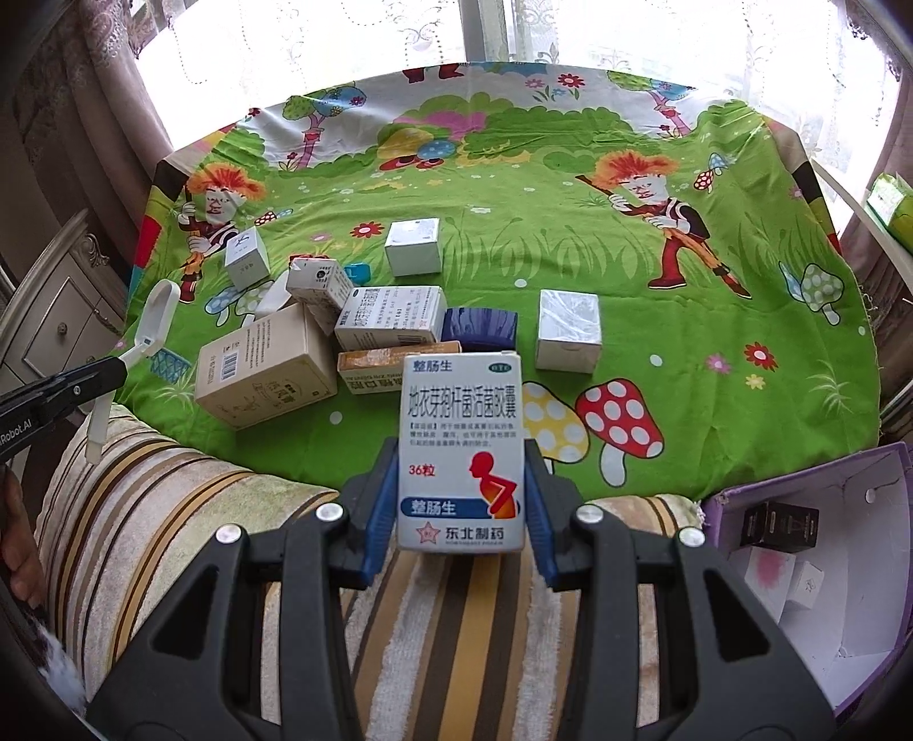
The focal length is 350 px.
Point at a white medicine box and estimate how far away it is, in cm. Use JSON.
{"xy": [413, 251], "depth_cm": 28.2}
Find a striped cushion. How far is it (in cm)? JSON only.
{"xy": [457, 647], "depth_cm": 8.5}
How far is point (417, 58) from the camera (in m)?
0.468
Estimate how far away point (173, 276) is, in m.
0.327
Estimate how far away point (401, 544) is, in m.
0.097
